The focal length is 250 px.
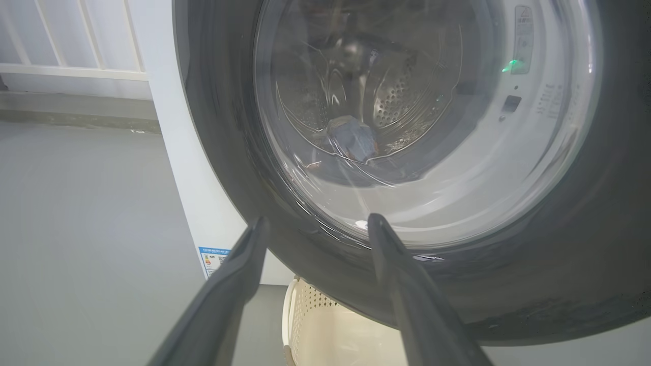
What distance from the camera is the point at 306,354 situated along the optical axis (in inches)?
17.09

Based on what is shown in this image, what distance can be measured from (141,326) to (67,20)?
1.257 meters

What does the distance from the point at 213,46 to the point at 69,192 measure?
2.690ft

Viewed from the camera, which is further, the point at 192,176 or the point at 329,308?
the point at 329,308

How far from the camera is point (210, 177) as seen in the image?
0.378 m

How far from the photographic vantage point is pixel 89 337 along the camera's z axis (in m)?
0.415

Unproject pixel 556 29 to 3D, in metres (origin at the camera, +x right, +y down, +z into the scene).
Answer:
(0.277, -0.177, 0.278)

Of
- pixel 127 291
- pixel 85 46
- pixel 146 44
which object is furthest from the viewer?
pixel 85 46

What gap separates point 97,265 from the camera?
0.537 meters

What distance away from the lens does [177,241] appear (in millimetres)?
614

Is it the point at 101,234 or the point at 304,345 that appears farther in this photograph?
the point at 101,234

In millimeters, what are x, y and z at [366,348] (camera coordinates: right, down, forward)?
(78, 323, 454)

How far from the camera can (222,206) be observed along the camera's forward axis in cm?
41.0

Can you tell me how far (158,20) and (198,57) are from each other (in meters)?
0.067

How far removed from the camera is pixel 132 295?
1.619ft

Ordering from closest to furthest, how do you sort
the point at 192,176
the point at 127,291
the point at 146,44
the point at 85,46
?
the point at 146,44 < the point at 192,176 < the point at 127,291 < the point at 85,46

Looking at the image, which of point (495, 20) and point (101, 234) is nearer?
point (495, 20)

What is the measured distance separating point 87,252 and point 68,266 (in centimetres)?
4.4

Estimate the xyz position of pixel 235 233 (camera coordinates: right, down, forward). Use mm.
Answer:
(-160, 102, 443)

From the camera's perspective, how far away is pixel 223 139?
1.028ft

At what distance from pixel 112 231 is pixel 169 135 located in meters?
0.489

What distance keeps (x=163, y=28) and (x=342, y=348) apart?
22.02 inches

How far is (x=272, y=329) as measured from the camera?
46.9cm
